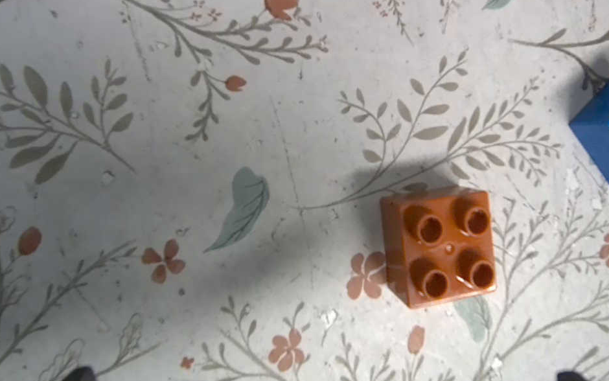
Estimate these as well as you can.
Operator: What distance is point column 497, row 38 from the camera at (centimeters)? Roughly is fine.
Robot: About 15 cm.
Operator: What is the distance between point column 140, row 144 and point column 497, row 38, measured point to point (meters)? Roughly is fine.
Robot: About 0.13 m.
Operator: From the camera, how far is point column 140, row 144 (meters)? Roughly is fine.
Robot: About 0.14 m.
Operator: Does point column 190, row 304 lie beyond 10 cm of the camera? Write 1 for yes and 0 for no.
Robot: 1
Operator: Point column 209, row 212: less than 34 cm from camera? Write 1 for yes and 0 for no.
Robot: 1
